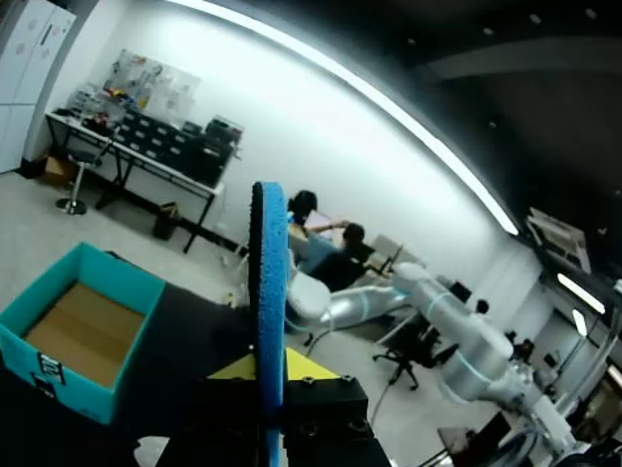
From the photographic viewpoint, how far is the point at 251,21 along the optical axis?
6.950 feet

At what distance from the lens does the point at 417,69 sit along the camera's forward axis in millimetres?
2445

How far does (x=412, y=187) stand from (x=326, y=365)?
8.133 feet

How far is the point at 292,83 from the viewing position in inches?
111.93

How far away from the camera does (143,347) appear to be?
1.996 ft

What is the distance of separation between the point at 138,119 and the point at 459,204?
4312 millimetres

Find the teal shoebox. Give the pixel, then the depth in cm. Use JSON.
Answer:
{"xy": [82, 332], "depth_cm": 49.6}

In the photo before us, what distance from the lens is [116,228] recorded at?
2.276 metres

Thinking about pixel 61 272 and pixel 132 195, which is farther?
pixel 132 195

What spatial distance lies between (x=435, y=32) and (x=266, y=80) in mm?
1939

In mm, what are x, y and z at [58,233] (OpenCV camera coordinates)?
(-2104, -29, 1617)

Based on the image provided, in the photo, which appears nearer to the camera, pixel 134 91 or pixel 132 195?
pixel 134 91

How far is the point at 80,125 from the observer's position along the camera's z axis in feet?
6.702

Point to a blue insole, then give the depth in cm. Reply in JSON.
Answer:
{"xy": [272, 304], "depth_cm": 7.3}

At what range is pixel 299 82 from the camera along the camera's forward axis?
2.852 m

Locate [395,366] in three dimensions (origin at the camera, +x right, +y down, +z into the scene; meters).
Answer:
(1.085, 1.616, 3.056)

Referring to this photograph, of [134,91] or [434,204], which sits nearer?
[134,91]

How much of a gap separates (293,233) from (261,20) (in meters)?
2.233

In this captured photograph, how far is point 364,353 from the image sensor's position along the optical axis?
2.967 metres
